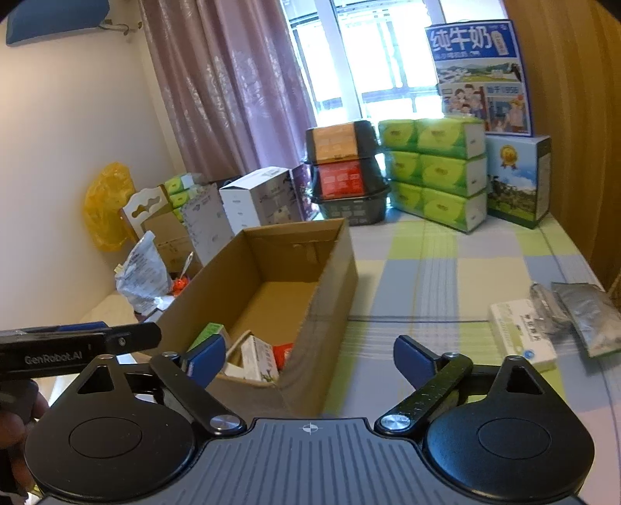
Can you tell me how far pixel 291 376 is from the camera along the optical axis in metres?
0.253

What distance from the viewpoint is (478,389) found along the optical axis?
0.249 feet

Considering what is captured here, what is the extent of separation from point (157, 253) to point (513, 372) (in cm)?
132.2

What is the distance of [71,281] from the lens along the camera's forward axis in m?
1.227

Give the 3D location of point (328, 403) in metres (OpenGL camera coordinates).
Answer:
(0.024, -0.170, -0.340)

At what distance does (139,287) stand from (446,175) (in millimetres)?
1207

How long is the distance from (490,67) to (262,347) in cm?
72.2

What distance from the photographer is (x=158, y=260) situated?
116.9 centimetres

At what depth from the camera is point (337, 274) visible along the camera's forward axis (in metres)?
0.406

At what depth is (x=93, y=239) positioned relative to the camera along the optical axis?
1.334 meters

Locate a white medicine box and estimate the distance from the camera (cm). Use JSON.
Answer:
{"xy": [520, 334], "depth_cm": 30.5}

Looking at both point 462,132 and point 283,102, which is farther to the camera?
point 283,102

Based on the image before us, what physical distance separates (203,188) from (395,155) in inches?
44.46

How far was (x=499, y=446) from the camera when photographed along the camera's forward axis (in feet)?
0.138

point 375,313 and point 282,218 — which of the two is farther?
point 282,218

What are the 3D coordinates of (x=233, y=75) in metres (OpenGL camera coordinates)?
(-0.455, 1.148, -1.407)

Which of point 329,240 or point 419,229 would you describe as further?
point 419,229

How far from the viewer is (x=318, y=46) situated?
4.542 ft
